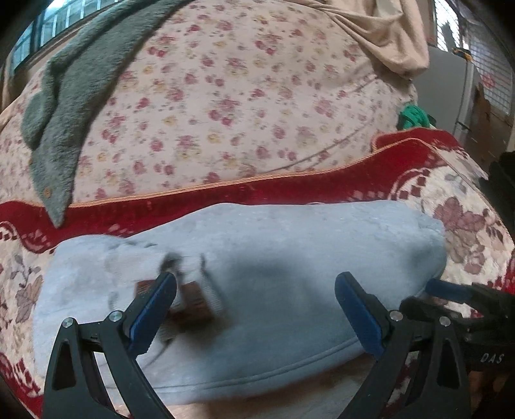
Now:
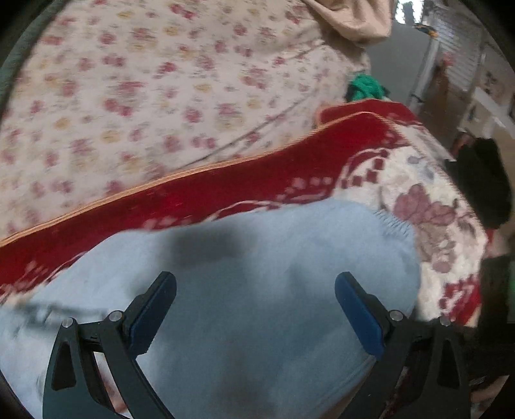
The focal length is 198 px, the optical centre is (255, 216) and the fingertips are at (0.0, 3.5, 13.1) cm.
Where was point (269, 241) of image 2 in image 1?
[328, 224]
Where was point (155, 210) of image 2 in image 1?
[245, 200]
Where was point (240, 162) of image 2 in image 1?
[313, 174]
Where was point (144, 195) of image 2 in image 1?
[236, 187]
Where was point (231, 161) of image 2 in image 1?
[306, 172]
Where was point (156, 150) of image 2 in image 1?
[250, 155]
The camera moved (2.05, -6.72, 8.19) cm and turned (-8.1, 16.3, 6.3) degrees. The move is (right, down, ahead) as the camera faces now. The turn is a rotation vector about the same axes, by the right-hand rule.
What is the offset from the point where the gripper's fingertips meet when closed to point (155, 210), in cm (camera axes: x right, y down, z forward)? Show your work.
In image 1: (245, 200)
Lens distortion: small
With the camera's turn undone = (245, 200) rotated by (8.1, -16.3, -6.3) degrees = (182, 174)
Shift in y = 174 - 210 = -36 px
Pixels from centre = 174 - 216 = -42 px
Depth = (focal length · move down - pixels from centre · move ahead) / shift = (198 · (-6.72) - (-42) · 8.19) / (-36) = (-1330.56 - (-343.98)) / (-36) = -986.58 / (-36) = 27.4 cm
Right of the camera ≈ -15.2 cm
Down from the camera ≈ -0.9 cm
Offset = (right, down, depth) - fingertips = (-15.2, -0.9, 27.4) - (0.0, 3.5, 13.1) = (-15.2, -4.4, 14.3) cm
Between the fingers? no
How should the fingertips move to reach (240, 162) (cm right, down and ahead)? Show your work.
In image 1: (313, 174)
Lens distortion: too large to triangulate
Depth ≈ 35.0 cm
Right of the camera ≈ -2.8 cm
Down from the camera ≈ -9.8 cm
Offset = (right, down, depth) - fingertips = (-2.8, -9.8, 35.0) - (0.0, 3.5, 13.1) = (-2.8, -13.3, 21.9) cm
Between the fingers? no
